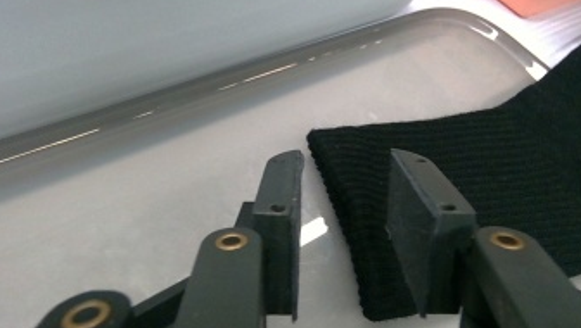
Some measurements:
depth check: pixel (298, 75) beyond pixel (175, 213)?
a: Yes b: No
Answer: a
How much more distant than pixel (296, 82) is pixel (533, 6)?
a: 0.043 m b: 0.062 m
Answer: a
What's the depth of pixel (377, 176) in this frame?
a: 0.381 m b: 0.136 m c: 0.637 m d: 0.228 m
Answer: b
So which is further, pixel (348, 313) or pixel (474, 92)?
a: pixel (348, 313) b: pixel (474, 92)
Answer: b
What is the true 3D distance from pixel (298, 75) to pixel (175, 213)?
a: 0.084 m b: 0.259 m c: 0.148 m d: 0.048 m
Answer: a
Taking depth into account, what's the distance between pixel (377, 176) and pixel (296, 82)?
a: 0.062 m b: 0.041 m
Answer: a
